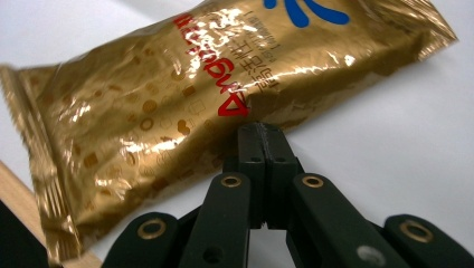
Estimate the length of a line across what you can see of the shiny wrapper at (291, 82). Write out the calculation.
Real size ≈ 21.0 cm
Opposite edges: (30, 164), (453, 32)
Size in the image = √((453 − 30)² + (164 − 32)²) = 443 px
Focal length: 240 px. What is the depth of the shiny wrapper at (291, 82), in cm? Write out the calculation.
Depth = focal length × real size / size in the image = 240 × 21.0 / 443 = 11.4 cm
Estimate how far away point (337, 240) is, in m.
0.050
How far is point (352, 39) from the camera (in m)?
0.116
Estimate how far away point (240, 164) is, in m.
0.080
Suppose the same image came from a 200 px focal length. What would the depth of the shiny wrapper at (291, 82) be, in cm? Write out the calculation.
Depth = focal length × real size / size in the image = 200 × 21.0 / 443 = 9.5 cm
